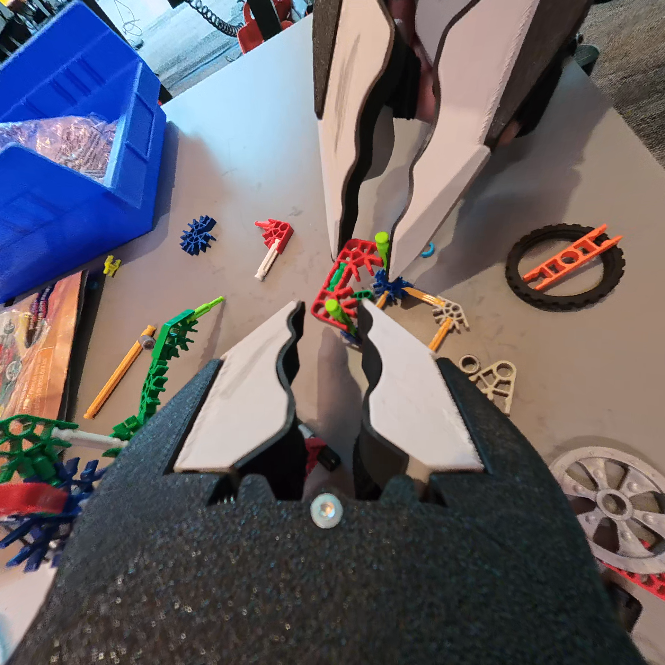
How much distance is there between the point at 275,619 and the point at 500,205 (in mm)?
196

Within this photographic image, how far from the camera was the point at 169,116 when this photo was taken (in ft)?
1.155

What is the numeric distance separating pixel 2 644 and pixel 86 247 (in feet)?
1.011

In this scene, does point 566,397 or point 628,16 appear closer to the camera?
point 566,397

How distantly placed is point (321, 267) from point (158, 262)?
171 millimetres

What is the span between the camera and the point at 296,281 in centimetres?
19.5

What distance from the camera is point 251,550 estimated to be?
0.152ft

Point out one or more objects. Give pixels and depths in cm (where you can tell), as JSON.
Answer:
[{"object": "grey wheel", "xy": [611, 504], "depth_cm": 10.5}, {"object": "green chain model", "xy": [162, 360]}, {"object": "printed box", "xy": [32, 345], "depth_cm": 26.6}, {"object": "blue connector", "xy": [197, 236], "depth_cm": 24.2}, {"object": "black tyre", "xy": [557, 302], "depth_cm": 12.8}, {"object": "grey table", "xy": [233, 144], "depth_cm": 28.0}]

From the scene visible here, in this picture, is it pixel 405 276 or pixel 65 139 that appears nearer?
pixel 405 276

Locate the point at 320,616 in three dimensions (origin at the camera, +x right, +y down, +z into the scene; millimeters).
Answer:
(-2, 40, 40)

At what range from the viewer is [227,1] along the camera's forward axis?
2.161m

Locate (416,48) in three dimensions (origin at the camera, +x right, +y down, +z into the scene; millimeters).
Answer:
(38, -129, 127)

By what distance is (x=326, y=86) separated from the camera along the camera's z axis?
0.121 m

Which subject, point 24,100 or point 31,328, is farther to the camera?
point 24,100

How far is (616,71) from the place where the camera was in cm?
92.4

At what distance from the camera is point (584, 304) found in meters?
0.126

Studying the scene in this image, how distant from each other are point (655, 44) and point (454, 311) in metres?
1.550

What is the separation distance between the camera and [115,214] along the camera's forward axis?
0.252m
